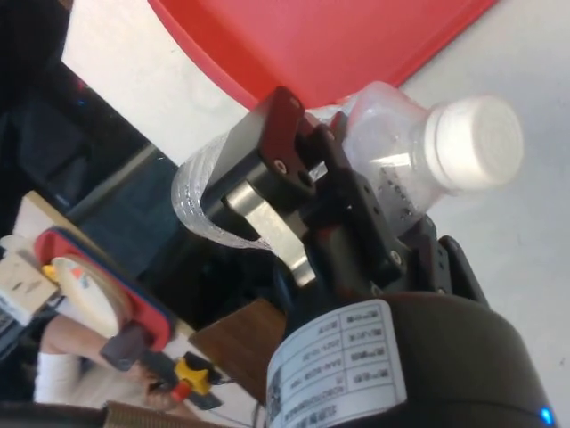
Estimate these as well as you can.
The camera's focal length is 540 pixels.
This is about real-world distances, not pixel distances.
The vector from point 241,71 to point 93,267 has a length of 0.9 m.
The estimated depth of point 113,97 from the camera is 0.7 m.
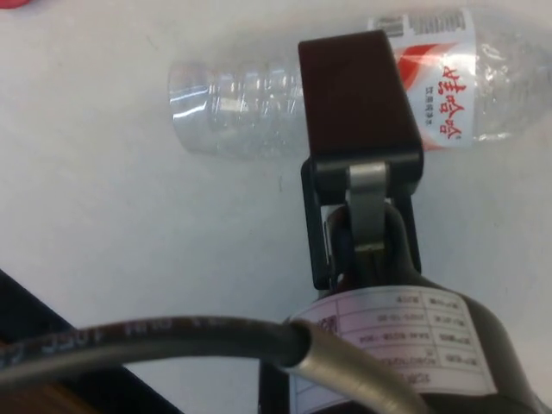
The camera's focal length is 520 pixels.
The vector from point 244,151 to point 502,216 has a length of 0.2 m.
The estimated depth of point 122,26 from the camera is 0.3 m.
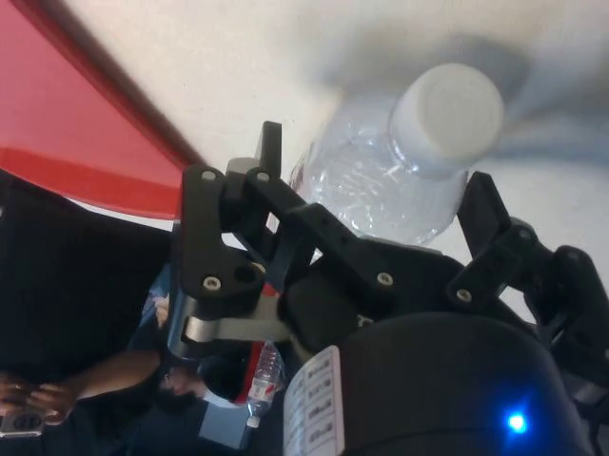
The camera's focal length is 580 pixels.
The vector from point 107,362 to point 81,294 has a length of 0.2 m.
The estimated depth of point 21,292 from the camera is 1.2 m.
